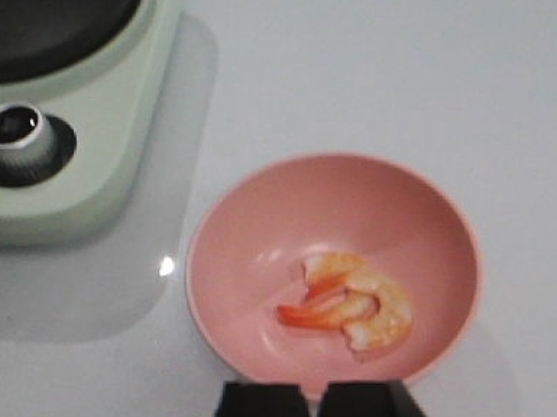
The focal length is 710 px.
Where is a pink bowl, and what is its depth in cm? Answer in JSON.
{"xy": [358, 203], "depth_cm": 37.3}
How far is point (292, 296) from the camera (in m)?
0.366
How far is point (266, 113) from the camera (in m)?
0.458
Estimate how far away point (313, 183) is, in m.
0.369
